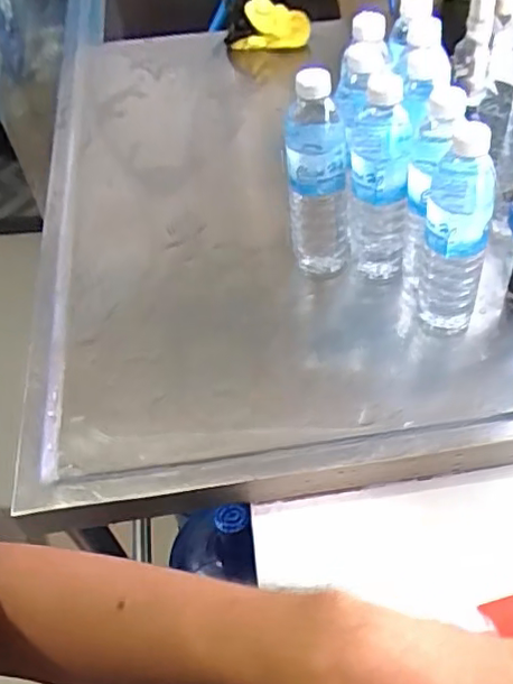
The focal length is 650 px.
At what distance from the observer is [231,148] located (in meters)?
0.99

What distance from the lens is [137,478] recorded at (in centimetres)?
61.1

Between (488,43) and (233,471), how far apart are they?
1.792 feet

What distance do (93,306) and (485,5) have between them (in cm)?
52.2

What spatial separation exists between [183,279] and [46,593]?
534mm

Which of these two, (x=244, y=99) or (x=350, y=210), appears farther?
(x=244, y=99)

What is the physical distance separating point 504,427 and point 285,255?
0.34 meters

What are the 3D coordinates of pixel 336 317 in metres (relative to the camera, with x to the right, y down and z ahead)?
(0.093, -0.020, 0.752)

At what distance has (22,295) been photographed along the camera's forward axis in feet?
7.42

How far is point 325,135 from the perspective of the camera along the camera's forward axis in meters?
0.72

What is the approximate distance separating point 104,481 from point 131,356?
0.521 feet

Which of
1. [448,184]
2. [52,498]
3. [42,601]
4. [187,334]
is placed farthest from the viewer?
[187,334]

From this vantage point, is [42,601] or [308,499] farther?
[308,499]

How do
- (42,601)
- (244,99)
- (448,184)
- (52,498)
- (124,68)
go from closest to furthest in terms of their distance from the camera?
(42,601), (52,498), (448,184), (244,99), (124,68)

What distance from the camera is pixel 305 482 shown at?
1.976 feet

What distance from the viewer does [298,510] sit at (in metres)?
0.62

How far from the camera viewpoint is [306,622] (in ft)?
0.78

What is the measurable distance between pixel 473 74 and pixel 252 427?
0.47 m

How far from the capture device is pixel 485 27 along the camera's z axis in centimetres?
76.3

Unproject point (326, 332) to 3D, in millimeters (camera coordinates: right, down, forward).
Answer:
(80, -4, 739)

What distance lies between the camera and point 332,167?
2.260 ft

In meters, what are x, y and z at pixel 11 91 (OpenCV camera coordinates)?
(-0.568, -0.564, 1.825)

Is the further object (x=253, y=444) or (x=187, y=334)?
(x=187, y=334)
